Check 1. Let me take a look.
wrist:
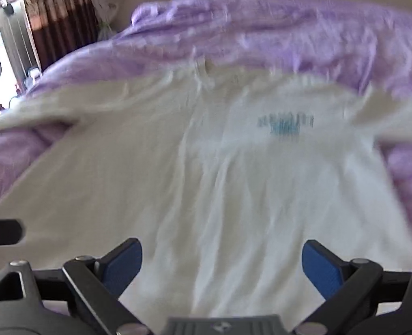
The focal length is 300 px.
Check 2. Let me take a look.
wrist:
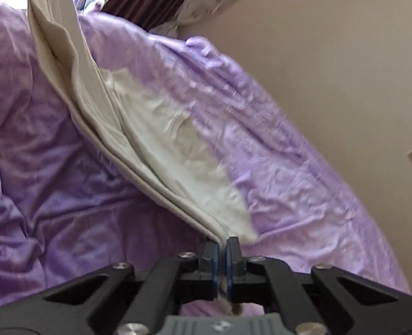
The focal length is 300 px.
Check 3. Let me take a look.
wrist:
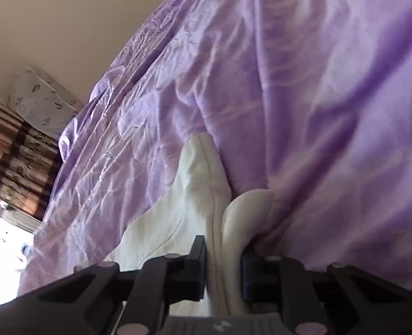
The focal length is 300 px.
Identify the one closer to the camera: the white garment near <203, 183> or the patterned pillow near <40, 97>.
the white garment
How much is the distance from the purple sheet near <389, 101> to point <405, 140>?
0.9 inches
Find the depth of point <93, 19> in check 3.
64.7 inches
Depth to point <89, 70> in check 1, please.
26.7 inches
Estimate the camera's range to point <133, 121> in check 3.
18.3 inches
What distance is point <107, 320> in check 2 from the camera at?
2.7 inches
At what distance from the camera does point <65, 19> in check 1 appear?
62.7 inches
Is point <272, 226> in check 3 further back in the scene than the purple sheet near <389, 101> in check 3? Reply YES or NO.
YES
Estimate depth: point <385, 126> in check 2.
73.1 inches
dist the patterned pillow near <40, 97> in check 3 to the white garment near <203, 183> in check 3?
81.4 inches
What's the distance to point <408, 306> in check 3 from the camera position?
2.1 inches
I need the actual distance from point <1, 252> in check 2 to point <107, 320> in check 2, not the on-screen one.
11.6 inches
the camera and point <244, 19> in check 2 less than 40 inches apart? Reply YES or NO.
NO
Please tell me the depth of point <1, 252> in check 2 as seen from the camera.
10.8 inches
